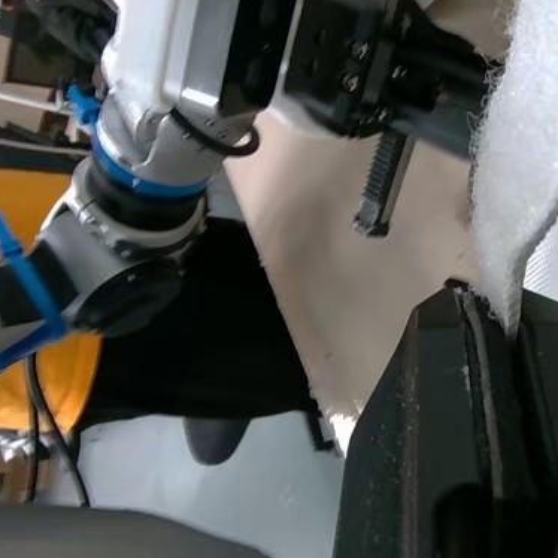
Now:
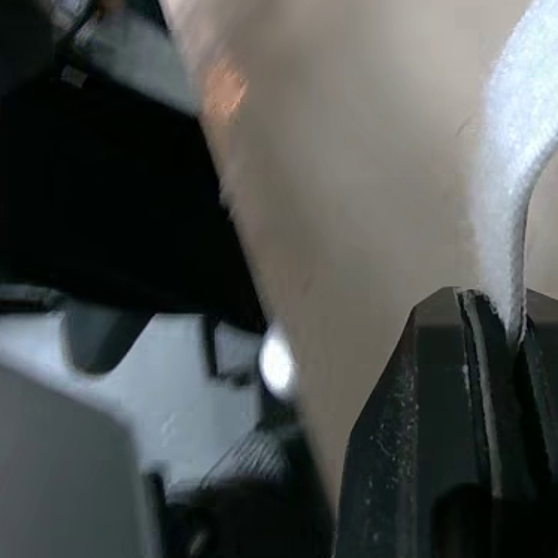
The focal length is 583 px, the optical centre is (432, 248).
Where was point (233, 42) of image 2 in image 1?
[295, 270]
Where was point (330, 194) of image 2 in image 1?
hidden
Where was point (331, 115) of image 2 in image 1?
[369, 351]
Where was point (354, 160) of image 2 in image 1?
hidden
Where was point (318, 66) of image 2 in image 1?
[356, 307]
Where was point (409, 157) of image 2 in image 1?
hidden
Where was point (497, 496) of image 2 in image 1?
on the gripper
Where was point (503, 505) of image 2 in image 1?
on the gripper
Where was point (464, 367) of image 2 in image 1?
on the gripper
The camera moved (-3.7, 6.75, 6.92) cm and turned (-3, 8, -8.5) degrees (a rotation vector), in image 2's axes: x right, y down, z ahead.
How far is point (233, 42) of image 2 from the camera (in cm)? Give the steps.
In image 1: (295, 270)
Lens distortion: small
Without the rotation = (295, 270) rotated by (3, -8, 8.5) degrees = (206, 212)
Disparity in y = 212 - 42 = 170 px
Pixels from centre = 212 - 248 = -36 px
Depth = (focal length * move down - pixels from centre * move ahead) / disparity = (583 * 6.75 - (-36) * 6.92) / 170 = (3935.25 - (-249.12)) / 170 = 4184.37 / 170 = 24.6 cm
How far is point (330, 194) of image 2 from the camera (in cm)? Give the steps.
In image 1: hidden, so can't triangulate
Depth ~ 17.3 cm
